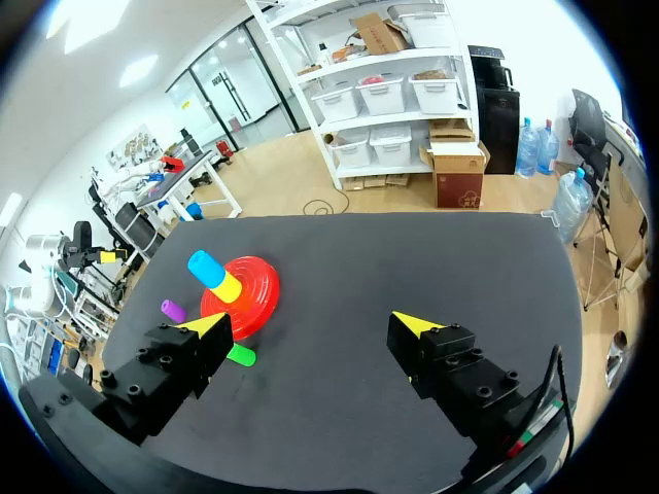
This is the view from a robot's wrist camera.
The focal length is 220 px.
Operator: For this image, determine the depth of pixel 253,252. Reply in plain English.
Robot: The z-distance from the camera to pixel 253,252 is 46.1 centimetres.
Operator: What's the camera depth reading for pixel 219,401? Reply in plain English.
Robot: Relative to the camera, pixel 219,401 sits at a depth of 25.1 centimetres.
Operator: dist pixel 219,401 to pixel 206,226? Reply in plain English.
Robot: The direct distance between pixel 219,401 and pixel 206,226 works out to 52.8 centimetres.
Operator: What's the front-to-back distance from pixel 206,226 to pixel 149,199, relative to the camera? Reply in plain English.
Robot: The additional distance from the camera to pixel 149,199, beyond pixel 206,226, is 90.7 centimetres.
